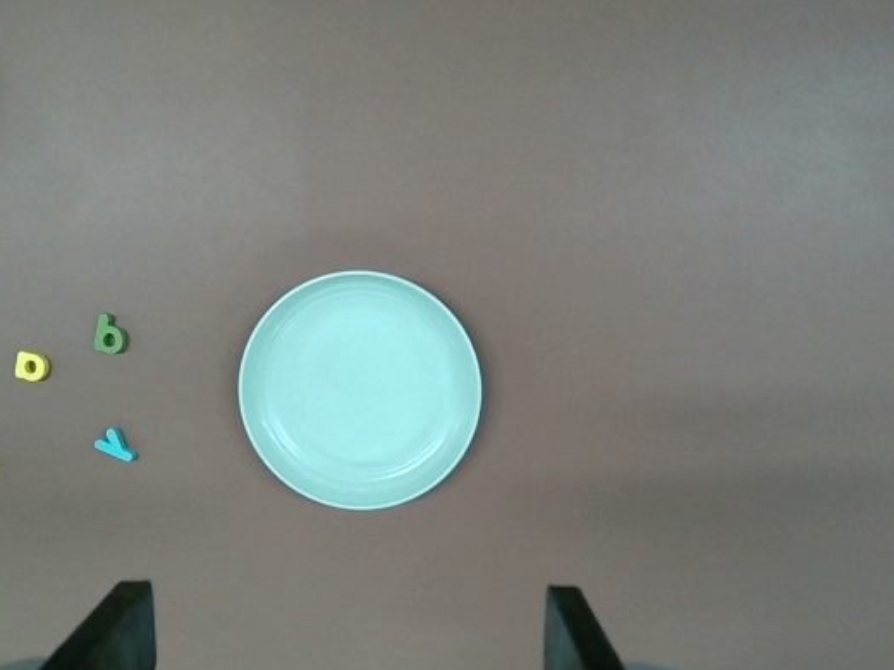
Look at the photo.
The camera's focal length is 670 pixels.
**Question:** Looking down the gripper's axis, how far ahead of the tips is the green plate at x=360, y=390?
**Answer:** Roughly 15.8 in

